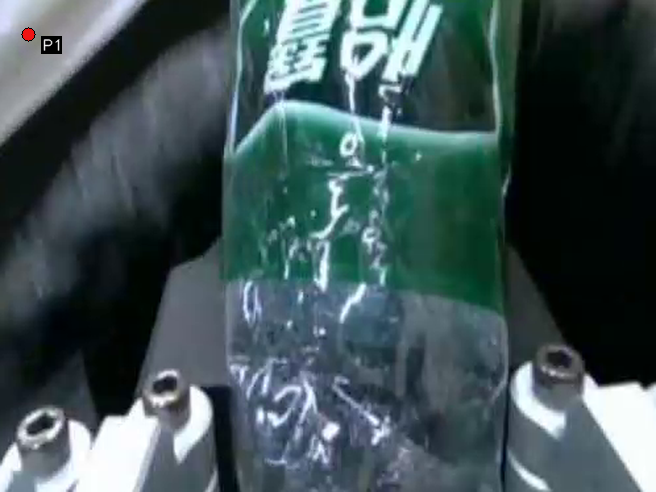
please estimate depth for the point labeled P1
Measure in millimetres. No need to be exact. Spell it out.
four hundred thirty-four millimetres
